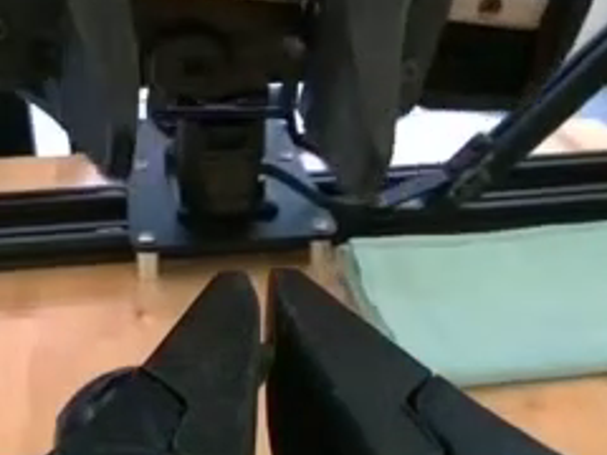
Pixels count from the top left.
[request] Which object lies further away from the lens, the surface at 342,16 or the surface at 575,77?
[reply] the surface at 575,77
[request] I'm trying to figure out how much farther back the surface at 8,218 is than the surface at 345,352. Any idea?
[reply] approx. 44.2 centimetres
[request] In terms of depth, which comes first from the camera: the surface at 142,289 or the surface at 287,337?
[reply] the surface at 287,337
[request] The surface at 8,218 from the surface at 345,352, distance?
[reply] approx. 48.4 centimetres
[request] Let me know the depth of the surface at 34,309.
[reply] approx. 45.5 centimetres
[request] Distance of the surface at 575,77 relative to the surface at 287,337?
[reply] approx. 46.6 centimetres
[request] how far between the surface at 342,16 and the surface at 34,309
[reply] approx. 34.4 centimetres
